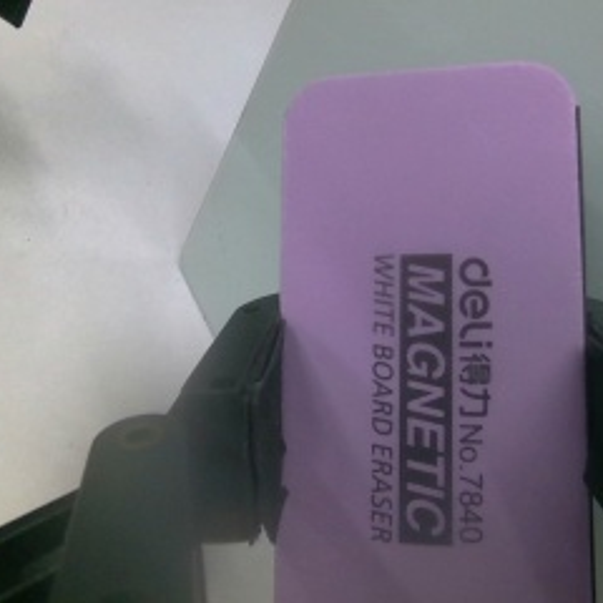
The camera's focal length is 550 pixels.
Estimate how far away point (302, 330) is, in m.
0.079
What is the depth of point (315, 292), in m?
0.080
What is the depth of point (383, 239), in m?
0.079
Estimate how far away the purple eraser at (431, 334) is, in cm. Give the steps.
Actual size ≈ 4.1 cm
Edge pixels: (287, 334), (581, 334)
Apparent size = 581 - 287 = 294 px
Depth = focal length × actual size / apparent size = 550 × 4.1 / 294 = 7.7 cm
